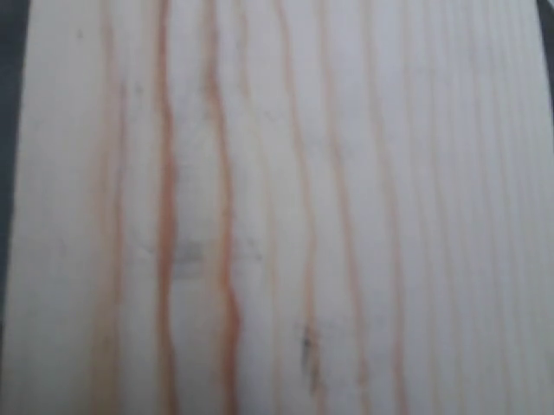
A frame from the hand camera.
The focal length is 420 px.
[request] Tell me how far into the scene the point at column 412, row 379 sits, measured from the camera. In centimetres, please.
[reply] 4.7 cm
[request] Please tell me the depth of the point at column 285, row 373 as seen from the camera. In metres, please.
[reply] 0.044 m
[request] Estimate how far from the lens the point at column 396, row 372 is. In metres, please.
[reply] 0.047 m
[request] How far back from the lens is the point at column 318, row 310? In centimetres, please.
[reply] 4.8 cm
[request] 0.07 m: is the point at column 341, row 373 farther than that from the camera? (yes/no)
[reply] no
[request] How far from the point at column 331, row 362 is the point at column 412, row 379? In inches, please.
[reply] 0.4 in
